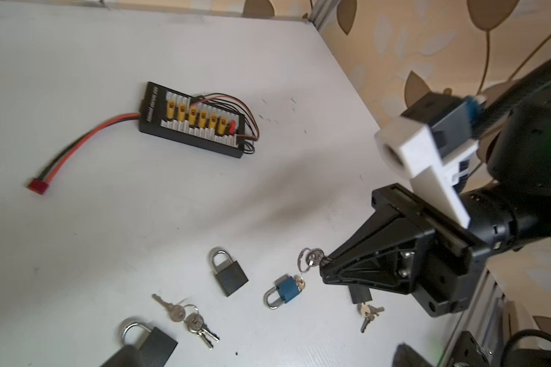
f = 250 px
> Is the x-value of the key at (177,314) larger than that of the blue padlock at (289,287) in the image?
No
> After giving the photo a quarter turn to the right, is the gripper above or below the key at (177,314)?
Below
